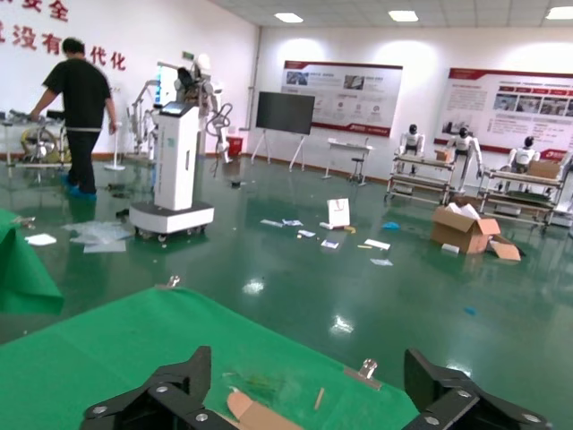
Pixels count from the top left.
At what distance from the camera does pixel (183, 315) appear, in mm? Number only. 800
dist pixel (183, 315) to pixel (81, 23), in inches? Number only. 254.0
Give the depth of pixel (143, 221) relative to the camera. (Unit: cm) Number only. 294.8
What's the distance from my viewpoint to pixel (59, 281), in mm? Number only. 2166
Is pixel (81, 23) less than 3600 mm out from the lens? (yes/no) No
